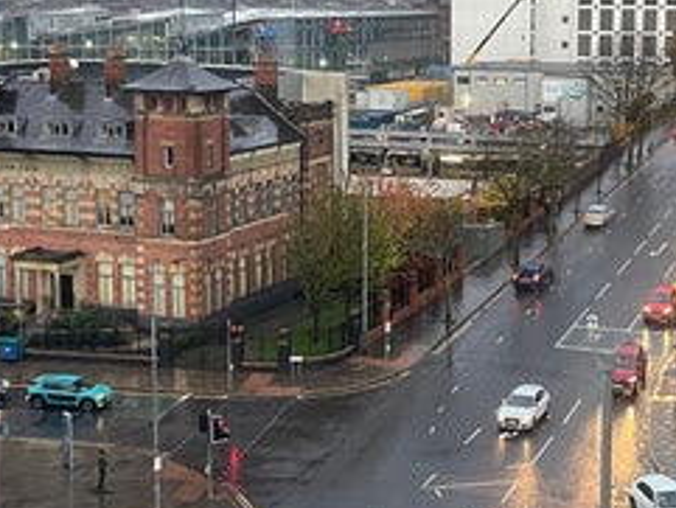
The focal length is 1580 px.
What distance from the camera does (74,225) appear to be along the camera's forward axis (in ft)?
207

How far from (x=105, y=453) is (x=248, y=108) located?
24.1 meters

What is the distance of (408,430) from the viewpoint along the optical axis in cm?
4808

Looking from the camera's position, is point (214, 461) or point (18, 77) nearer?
point (214, 461)

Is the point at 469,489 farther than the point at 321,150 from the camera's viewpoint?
No

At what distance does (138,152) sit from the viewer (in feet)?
199

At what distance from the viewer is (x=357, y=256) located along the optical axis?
2363 inches

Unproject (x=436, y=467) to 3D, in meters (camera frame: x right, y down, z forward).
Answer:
(2.74, 5.93, 44.20)

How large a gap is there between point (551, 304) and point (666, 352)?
9249 millimetres

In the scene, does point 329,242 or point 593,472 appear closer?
point 593,472

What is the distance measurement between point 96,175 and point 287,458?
68.3ft

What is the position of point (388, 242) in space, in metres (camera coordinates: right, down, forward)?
(1.98, -0.44, 61.71)

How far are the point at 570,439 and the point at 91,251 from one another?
937 inches

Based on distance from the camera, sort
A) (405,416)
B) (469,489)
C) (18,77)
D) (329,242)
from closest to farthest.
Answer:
(469,489), (405,416), (329,242), (18,77)

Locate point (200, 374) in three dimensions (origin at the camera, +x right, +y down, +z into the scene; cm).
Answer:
(-467, 412, 5482)

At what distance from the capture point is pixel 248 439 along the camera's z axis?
4722 cm

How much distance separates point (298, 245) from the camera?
60984mm

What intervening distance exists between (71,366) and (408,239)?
17.2 m

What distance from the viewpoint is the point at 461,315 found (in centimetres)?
6410

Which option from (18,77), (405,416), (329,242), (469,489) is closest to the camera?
(469,489)

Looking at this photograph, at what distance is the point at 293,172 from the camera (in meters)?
67.8

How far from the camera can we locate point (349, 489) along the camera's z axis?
4231 cm

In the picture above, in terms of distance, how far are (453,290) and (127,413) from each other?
22.0 m
